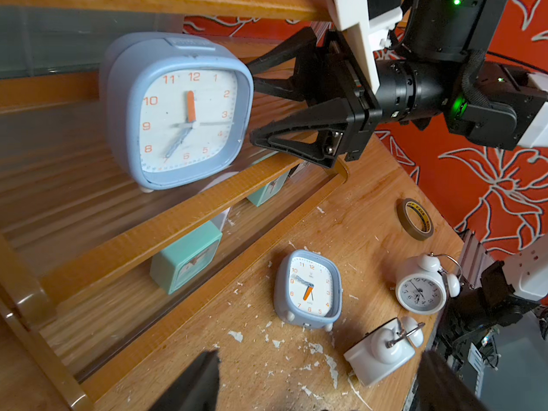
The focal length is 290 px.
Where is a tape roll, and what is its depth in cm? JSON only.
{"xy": [415, 218], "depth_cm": 70.0}
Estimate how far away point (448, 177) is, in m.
0.834
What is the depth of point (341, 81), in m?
0.247
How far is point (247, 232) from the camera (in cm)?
42.1
